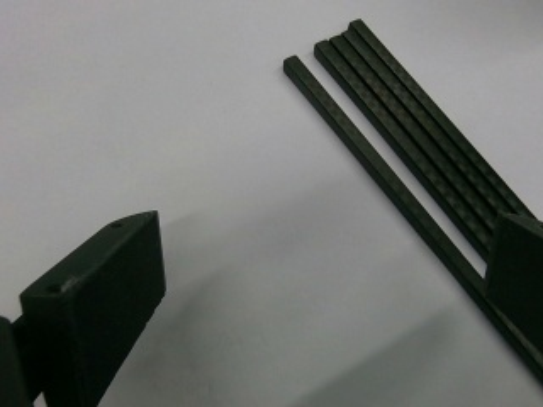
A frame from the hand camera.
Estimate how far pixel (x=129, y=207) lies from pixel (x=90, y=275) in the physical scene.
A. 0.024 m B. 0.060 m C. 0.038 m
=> B
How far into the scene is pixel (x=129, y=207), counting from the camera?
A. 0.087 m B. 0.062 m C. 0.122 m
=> C
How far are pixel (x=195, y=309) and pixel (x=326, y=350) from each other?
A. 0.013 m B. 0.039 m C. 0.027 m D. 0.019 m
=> B
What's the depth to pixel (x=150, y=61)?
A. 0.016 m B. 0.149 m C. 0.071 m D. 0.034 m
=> B
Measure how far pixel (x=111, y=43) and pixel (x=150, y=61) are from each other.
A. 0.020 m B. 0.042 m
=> A
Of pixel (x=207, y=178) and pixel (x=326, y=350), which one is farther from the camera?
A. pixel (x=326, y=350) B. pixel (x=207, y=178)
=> B
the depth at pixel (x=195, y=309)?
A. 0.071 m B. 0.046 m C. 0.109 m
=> C
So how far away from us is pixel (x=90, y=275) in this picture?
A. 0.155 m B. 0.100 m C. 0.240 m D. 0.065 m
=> D
